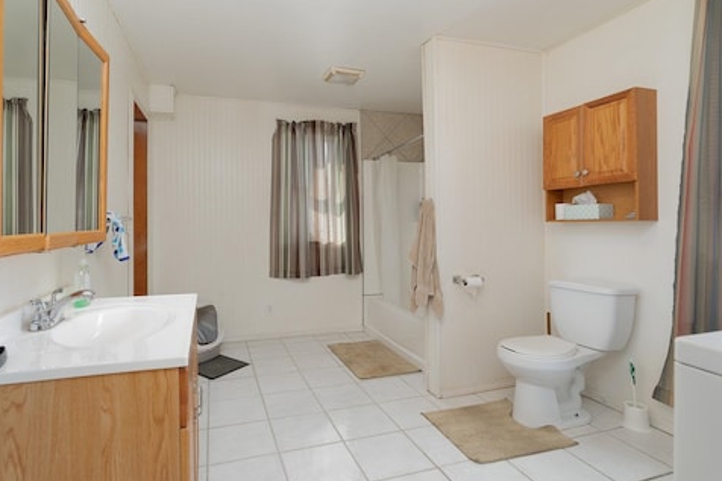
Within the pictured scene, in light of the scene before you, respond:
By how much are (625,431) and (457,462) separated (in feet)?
3.39

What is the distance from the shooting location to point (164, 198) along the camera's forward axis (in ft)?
11.2

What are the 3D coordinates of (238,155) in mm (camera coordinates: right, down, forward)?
(-1213, -836, 3666)

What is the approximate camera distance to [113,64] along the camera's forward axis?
2045mm

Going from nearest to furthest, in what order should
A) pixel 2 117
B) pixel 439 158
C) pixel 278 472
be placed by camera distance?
pixel 2 117 < pixel 278 472 < pixel 439 158

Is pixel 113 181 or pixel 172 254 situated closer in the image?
pixel 113 181

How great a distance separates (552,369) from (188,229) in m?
3.06

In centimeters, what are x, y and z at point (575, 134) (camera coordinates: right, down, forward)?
(129, -66, 251)

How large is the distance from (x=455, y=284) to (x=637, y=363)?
1.06m

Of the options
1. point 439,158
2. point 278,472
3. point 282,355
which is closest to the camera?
point 278,472

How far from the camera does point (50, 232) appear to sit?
3.81 feet

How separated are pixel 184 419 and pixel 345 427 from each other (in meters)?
1.44

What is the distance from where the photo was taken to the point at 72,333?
52.0 inches

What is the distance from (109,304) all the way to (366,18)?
2.08m

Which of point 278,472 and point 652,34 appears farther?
point 652,34

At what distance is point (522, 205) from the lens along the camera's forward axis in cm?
288

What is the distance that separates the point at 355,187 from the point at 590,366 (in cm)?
244

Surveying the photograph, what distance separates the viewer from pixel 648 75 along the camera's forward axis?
7.57ft

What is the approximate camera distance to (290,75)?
10.2 feet

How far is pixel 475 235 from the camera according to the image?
108 inches

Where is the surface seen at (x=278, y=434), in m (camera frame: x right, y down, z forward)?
(-0.47, 1.06, 2.13)

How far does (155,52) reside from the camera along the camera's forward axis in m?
2.58

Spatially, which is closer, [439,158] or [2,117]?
[2,117]
